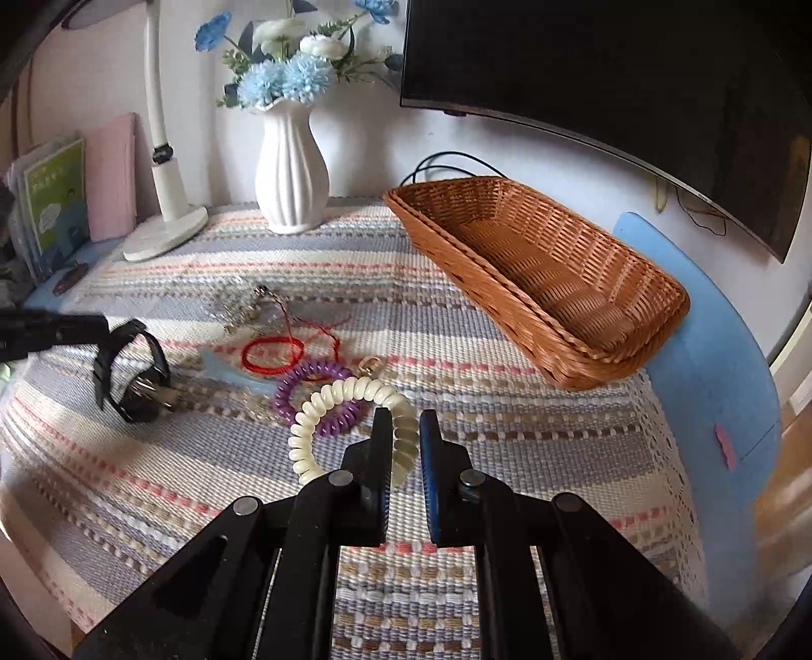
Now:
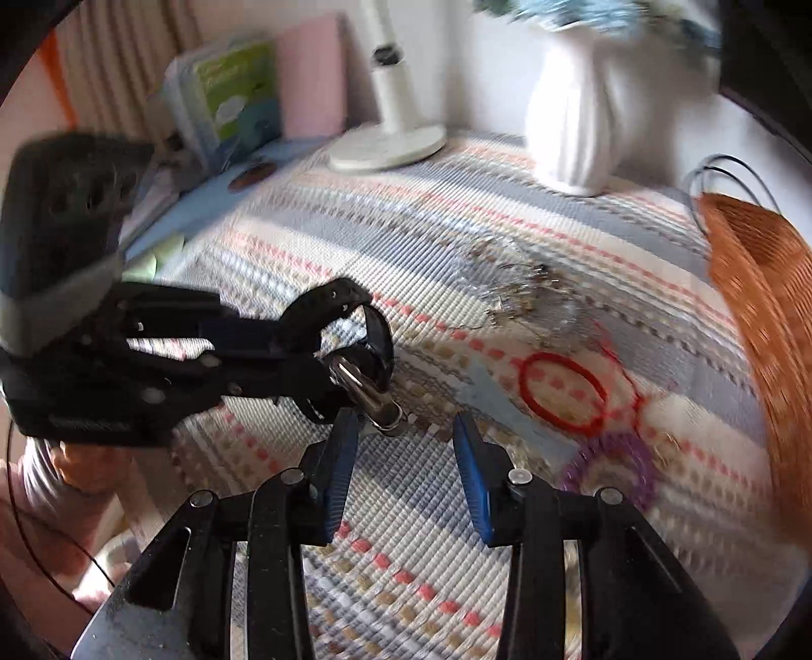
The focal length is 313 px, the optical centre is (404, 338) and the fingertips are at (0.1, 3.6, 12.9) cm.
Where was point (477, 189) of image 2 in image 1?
[225, 250]
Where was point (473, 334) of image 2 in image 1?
[216, 344]
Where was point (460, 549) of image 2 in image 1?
[232, 476]
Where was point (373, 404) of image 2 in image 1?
[161, 396]
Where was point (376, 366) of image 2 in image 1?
[160, 377]
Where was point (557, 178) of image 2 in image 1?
[282, 224]
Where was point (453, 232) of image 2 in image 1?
[204, 286]
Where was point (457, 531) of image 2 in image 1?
[225, 464]
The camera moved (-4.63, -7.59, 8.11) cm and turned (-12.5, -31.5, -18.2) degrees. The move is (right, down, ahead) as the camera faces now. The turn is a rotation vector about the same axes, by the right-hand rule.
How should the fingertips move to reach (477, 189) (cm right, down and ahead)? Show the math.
Match in image 1: (225, 250)
Lens distortion: too large to triangulate
Depth by eye ≈ 27.4 cm
Right of the camera ≈ 7.1 cm
Down from the camera ≈ -14.5 cm
Offset = (right, down, depth) - fingertips = (7.1, -14.5, 27.4) - (0.1, 3.6, 12.9) = (7.0, -18.1, 14.5) cm
Between the fingers? no
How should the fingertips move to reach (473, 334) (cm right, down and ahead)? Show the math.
Match in image 1: (216, 344)
Lens distortion: too large to triangulate
Depth by eye ≈ 18.4 cm
Right of the camera = (x - centre x) × depth / focal length = (473 - 404) × 18.4 / 313 = 4.1 cm
Down from the camera = (y - centre y) × depth / focal length = (334 - 338) × 18.4 / 313 = -0.2 cm
Offset = (right, down, depth) - fingertips = (4.1, -0.2, 18.4) - (0.1, 3.6, 12.9) = (4.0, -3.8, 5.5) cm
Between the fingers? no
